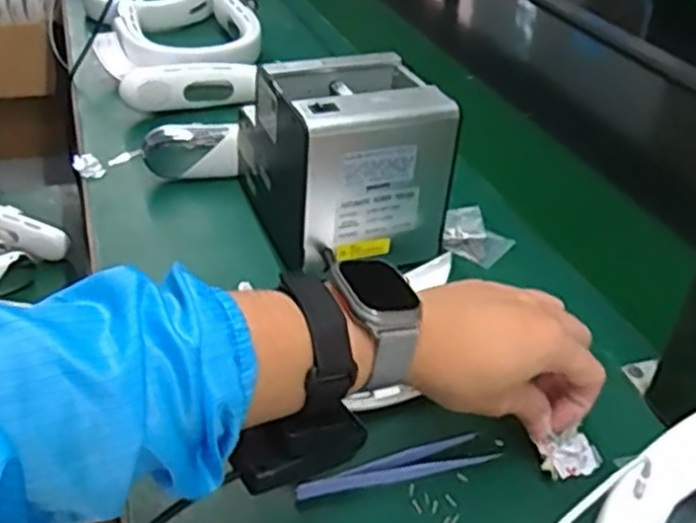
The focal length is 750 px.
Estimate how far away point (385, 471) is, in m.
0.45
